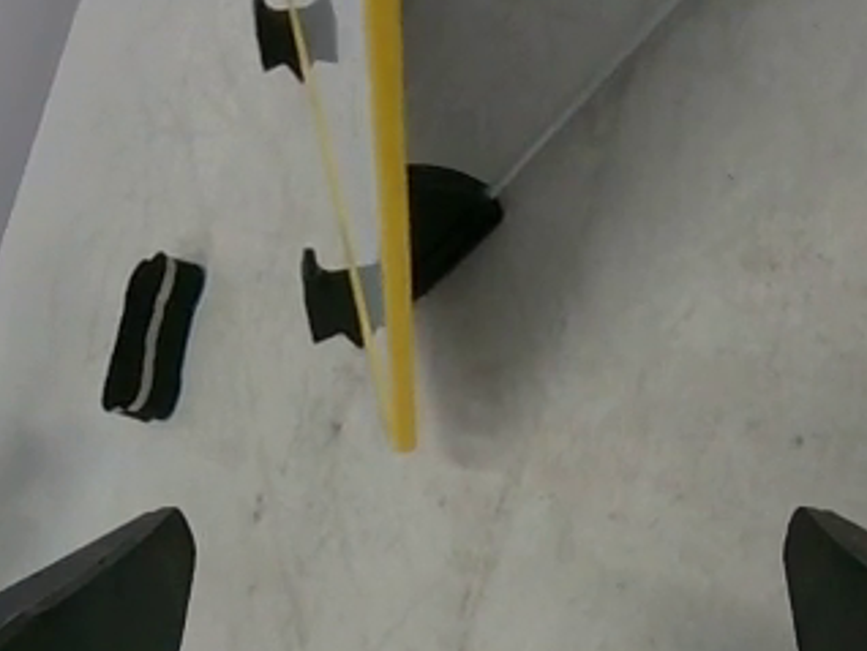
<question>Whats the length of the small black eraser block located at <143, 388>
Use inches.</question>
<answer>2.8 inches</answer>
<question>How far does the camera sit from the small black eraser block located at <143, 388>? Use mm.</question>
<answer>448 millimetres</answer>
